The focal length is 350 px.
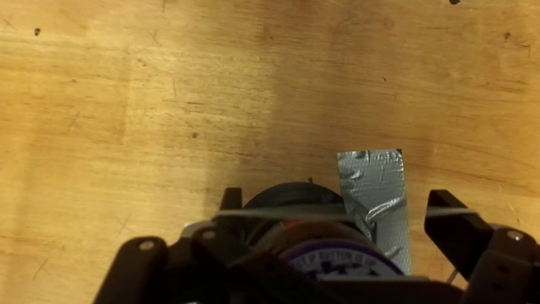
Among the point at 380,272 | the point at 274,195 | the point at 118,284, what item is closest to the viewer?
the point at 118,284

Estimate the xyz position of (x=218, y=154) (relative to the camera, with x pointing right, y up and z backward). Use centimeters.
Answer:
(-3.8, -0.2, -26.3)

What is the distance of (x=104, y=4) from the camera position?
0.266m

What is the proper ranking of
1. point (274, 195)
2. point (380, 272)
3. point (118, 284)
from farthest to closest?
1. point (274, 195)
2. point (380, 272)
3. point (118, 284)

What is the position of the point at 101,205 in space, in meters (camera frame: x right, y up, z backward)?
(-0.125, -0.040, -0.260)

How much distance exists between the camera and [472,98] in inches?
10.50

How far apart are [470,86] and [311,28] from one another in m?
0.130

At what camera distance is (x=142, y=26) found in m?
0.266

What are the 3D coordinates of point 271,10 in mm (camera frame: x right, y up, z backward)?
(1, 109, -268)

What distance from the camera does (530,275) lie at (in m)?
0.089

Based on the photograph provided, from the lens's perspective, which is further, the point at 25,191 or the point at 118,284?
the point at 25,191

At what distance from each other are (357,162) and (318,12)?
11.9cm

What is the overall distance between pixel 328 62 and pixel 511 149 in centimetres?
15.4

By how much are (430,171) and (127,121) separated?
0.761 ft

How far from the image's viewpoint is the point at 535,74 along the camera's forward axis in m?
0.268

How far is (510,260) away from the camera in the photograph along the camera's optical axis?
9.4 centimetres

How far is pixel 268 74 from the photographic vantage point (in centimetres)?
26.6

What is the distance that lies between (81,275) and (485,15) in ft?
1.190

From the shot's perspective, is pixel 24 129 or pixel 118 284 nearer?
pixel 118 284

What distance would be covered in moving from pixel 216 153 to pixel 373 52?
0.143 meters

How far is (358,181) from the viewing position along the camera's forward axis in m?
0.262

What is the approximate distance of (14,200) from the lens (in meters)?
0.259

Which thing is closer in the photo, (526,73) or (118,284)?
(118,284)
